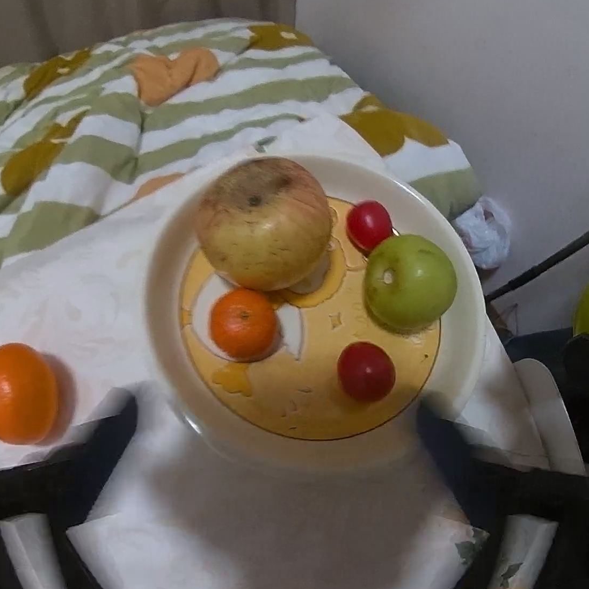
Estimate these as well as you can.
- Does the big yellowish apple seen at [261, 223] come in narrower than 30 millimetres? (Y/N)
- N
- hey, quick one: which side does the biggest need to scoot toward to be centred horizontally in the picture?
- Right
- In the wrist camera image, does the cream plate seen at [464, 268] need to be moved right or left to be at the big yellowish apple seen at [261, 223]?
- Left
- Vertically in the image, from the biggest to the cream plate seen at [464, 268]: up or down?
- Up
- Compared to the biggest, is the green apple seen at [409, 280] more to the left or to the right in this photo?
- Right
